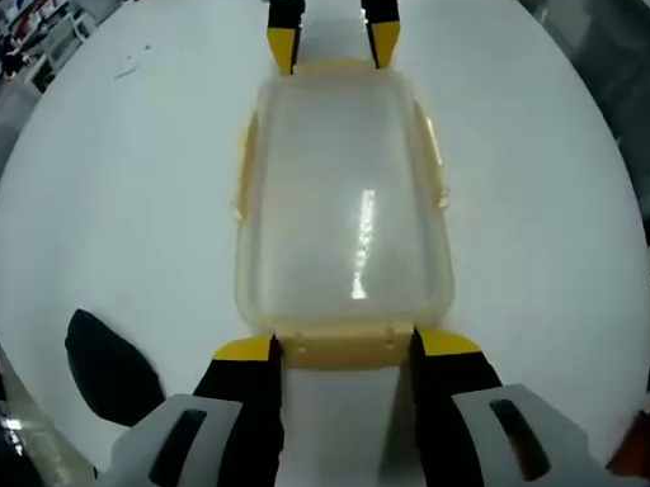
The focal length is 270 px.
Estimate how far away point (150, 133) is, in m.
0.19
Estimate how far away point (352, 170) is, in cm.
16.2
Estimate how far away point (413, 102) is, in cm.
18.4
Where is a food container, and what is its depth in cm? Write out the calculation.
Pixel: (343, 245)
Edges: (236, 210), (445, 201)
Apparent size = √((445 − 236)² + (210 − 201)²) = 209 px
Actual size ≈ 12.1 cm
Distance from the camera = focal length × actual size ÷ apparent size = 270 × 12.1 ÷ 209 = 15.6 cm
